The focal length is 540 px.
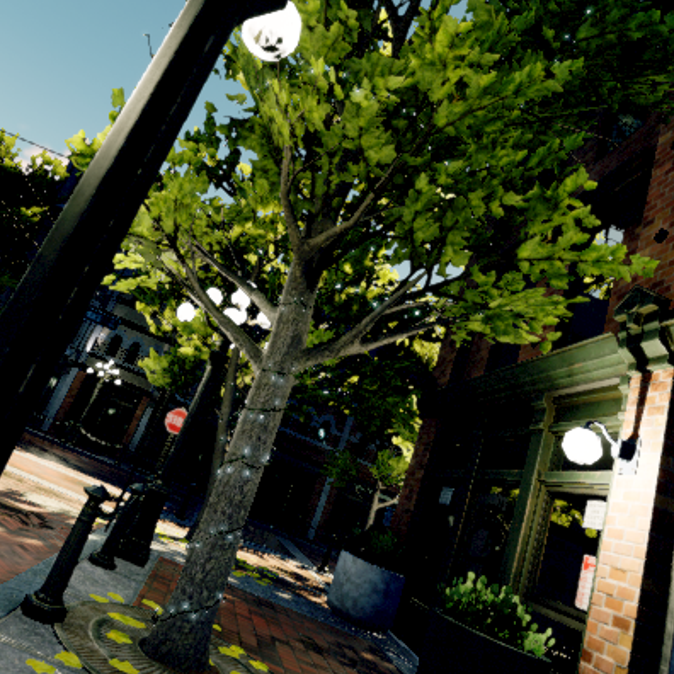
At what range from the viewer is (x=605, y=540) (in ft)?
16.6

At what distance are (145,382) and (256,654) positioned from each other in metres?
22.8

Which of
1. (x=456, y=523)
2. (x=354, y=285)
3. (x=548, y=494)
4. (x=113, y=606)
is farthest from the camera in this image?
(x=354, y=285)

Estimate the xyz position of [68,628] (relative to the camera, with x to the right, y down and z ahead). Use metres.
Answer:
(-1.78, 1.91, 3.52)

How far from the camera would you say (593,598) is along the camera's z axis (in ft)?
16.2

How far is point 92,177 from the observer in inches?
44.8

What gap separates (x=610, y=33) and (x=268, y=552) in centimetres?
1215

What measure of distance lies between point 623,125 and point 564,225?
19.1 ft

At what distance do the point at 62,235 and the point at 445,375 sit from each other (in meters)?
9.34

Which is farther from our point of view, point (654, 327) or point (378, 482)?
point (378, 482)

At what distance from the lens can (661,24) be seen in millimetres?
4498

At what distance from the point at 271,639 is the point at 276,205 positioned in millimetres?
6148

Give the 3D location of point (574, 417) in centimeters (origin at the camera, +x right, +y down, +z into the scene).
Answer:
(257, 86, 640)

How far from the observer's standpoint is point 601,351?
583 cm

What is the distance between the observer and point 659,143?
6.37 meters

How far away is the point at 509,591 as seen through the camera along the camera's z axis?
203 inches

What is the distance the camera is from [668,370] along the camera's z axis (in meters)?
5.12

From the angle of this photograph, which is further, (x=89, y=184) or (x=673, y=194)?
(x=673, y=194)

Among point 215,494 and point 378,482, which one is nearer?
point 215,494

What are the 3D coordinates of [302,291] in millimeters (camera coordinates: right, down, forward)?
(-308, -382, 4427)

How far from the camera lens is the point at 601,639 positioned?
15.4ft

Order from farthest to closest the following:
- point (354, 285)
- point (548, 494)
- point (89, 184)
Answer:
1. point (354, 285)
2. point (548, 494)
3. point (89, 184)

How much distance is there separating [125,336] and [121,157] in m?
27.0
